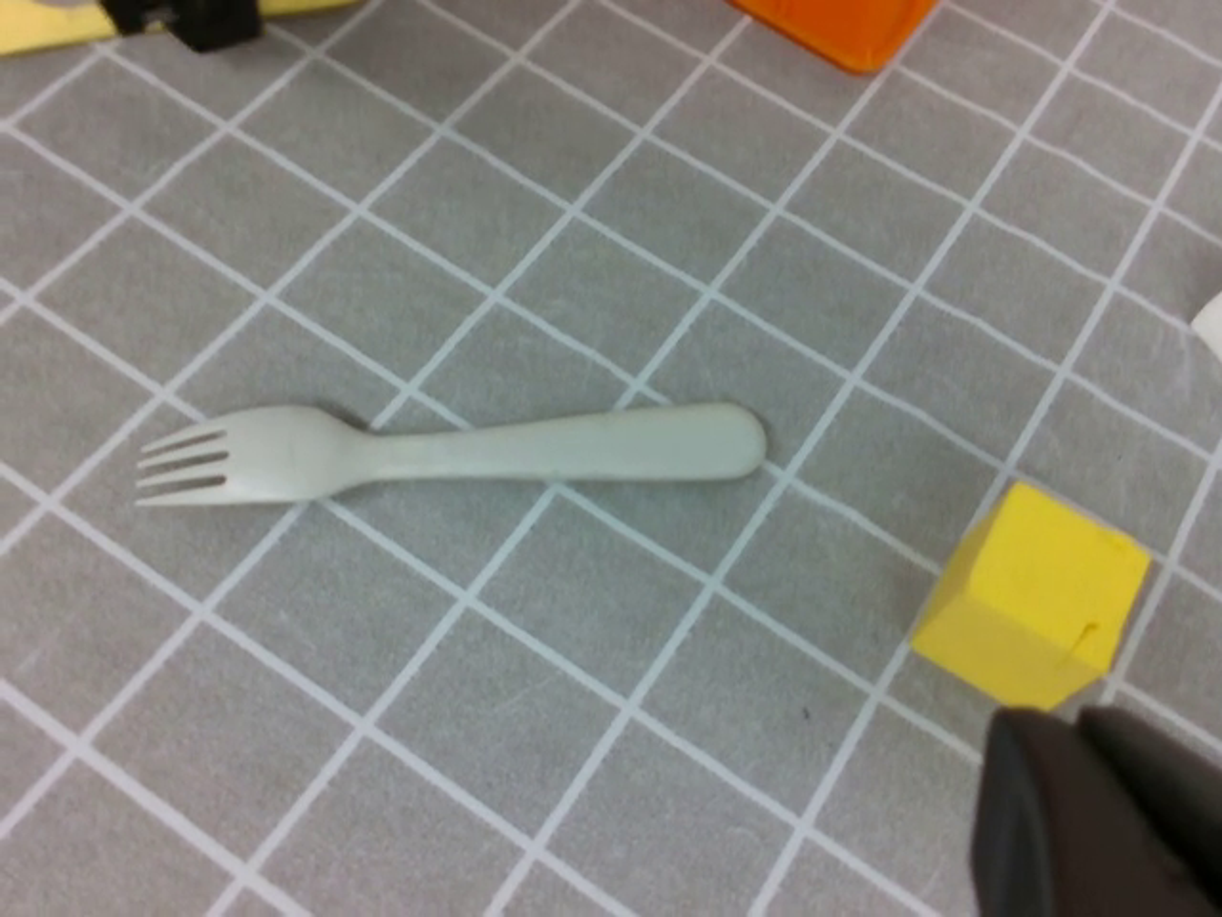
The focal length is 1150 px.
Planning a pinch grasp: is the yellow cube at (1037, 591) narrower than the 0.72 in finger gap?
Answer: no
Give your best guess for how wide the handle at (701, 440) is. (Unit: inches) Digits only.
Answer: 0.6
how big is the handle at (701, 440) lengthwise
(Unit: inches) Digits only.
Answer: 4.0
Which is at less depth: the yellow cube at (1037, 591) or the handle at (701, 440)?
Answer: yellow cube
